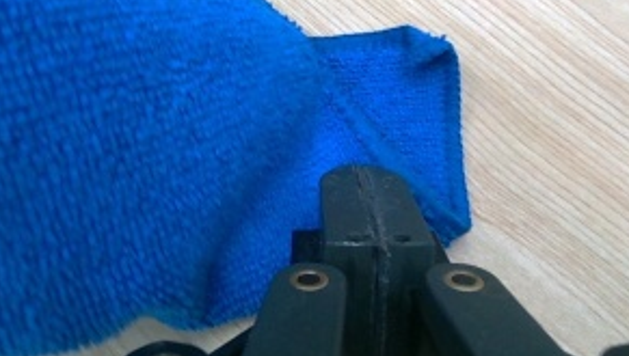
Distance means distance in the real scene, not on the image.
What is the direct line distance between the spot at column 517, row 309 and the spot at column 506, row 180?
7.1 cm.
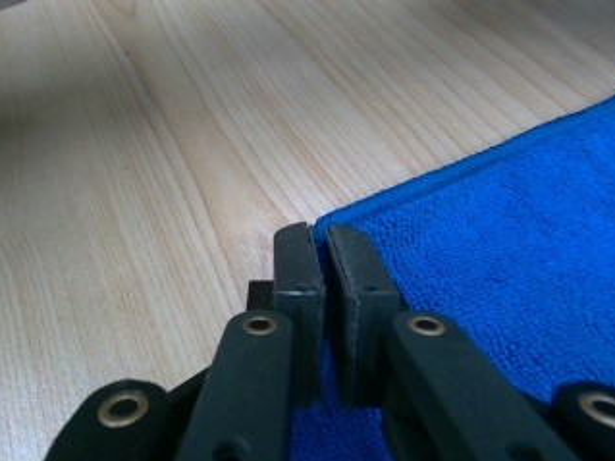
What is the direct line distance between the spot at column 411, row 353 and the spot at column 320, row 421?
3.3 cm.
